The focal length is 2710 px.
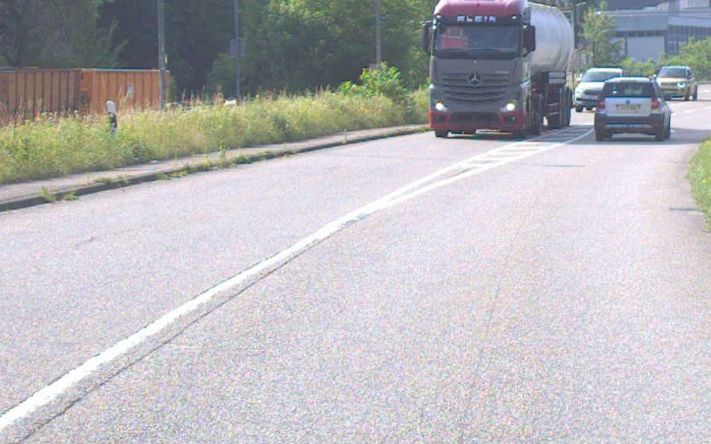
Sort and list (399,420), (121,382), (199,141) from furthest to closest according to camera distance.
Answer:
(199,141) → (121,382) → (399,420)

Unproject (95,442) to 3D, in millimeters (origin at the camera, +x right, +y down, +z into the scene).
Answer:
(-1108, 936, 11711)

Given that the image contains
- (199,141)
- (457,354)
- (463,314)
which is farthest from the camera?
(199,141)

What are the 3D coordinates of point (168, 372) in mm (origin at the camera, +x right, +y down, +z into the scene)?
(-986, 789, 14421)

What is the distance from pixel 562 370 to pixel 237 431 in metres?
3.08

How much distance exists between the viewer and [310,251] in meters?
24.5

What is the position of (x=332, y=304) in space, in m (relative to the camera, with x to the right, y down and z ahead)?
(-0.16, 0.57, 18.87)

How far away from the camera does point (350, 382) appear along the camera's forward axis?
550 inches

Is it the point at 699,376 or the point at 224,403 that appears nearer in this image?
the point at 224,403

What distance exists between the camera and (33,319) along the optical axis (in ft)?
58.1

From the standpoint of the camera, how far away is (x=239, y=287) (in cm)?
2023

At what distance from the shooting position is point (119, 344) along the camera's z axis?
15.9m

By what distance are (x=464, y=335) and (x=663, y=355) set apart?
1570 mm

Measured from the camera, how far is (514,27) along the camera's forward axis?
72176mm

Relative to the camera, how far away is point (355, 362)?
49.5 feet

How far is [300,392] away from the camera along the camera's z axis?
13.7 metres

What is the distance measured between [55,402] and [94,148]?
3044 centimetres

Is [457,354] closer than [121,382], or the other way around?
[121,382]

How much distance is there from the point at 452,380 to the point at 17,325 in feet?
13.1

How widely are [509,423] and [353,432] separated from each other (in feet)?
2.53

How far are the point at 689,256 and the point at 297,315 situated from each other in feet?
21.9

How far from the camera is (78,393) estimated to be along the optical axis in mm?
13565

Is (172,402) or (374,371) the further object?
(374,371)
